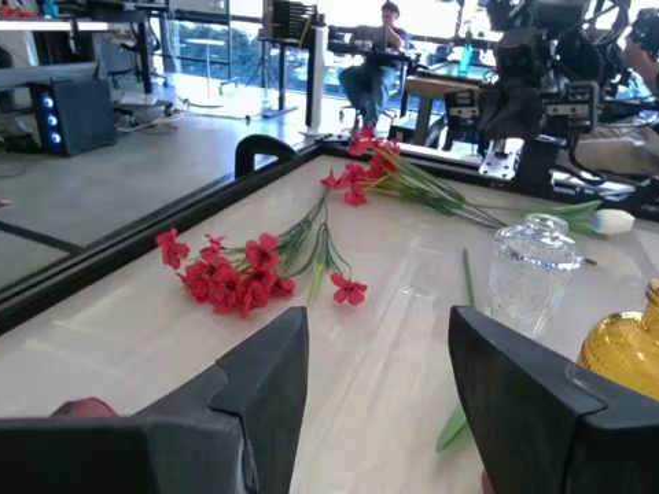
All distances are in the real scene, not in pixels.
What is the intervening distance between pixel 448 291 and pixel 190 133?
404.4 centimetres

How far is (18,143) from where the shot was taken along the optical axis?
335.1cm

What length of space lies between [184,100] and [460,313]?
5022mm

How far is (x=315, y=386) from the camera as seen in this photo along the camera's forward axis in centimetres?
31.7

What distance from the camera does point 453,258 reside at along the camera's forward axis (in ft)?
1.666

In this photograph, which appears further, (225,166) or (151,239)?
(225,166)

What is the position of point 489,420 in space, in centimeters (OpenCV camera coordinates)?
(3.0, 3.3, 8.3)

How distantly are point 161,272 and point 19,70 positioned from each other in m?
3.408

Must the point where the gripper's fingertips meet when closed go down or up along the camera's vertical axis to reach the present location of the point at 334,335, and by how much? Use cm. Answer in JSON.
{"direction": "down", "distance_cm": 5.3}

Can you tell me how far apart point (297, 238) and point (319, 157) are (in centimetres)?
34.6

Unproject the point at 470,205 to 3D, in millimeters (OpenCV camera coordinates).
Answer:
(207, -61, 649)

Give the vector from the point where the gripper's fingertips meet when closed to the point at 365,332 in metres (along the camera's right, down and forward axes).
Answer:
(0.019, 0.053, 0.267)

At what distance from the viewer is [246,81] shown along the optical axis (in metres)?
4.664

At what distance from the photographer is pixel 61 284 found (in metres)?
0.378

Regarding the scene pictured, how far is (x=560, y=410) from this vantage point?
0.061m

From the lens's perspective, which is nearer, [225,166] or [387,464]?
[387,464]

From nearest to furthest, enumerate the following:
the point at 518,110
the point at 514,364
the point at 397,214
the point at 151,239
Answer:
the point at 514,364 → the point at 151,239 → the point at 518,110 → the point at 397,214

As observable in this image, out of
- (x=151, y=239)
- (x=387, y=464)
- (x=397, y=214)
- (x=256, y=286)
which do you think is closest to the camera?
(x=387, y=464)

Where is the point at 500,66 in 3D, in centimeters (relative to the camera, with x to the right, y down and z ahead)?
(21.7, -22.9, 55.8)

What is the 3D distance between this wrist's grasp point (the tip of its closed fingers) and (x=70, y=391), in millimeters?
270

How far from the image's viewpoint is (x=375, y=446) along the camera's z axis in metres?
0.275

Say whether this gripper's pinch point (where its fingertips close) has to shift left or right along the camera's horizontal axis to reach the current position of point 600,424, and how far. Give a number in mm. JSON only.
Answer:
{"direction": "right", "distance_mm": 22}

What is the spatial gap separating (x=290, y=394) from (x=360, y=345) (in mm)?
283

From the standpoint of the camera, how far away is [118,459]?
0.118 feet

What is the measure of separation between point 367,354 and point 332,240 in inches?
7.64

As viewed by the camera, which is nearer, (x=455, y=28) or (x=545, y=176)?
(x=545, y=176)

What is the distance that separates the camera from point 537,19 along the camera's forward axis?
21.65 inches
